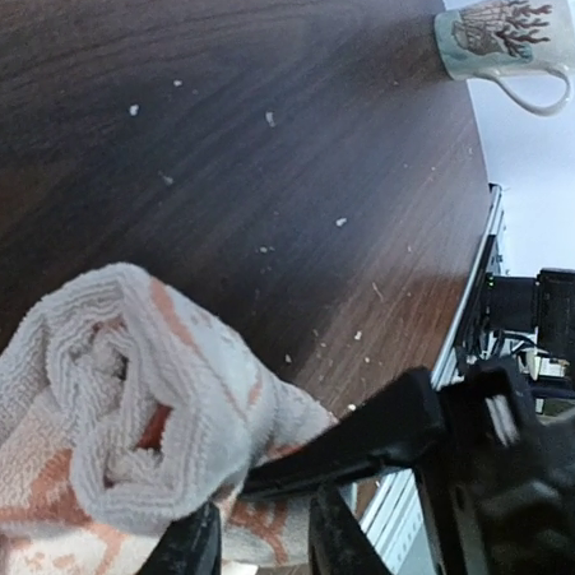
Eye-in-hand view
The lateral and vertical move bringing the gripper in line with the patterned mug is 22.1 cm to the right and 16.9 cm up.
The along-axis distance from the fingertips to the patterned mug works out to 31.3 cm.
